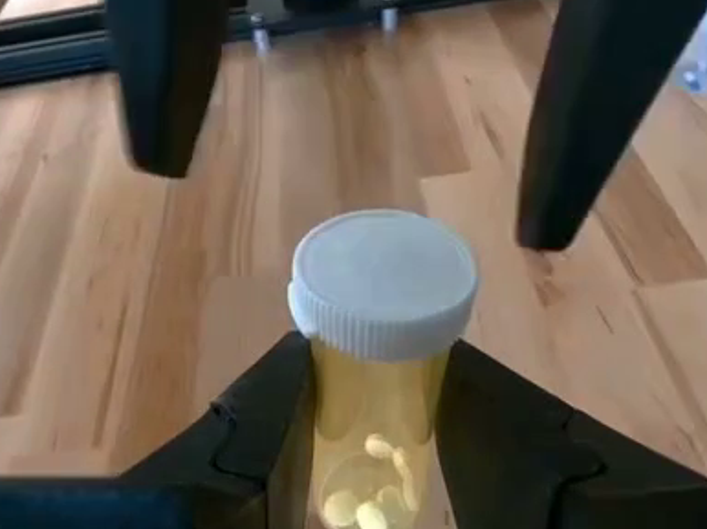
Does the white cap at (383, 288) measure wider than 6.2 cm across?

No

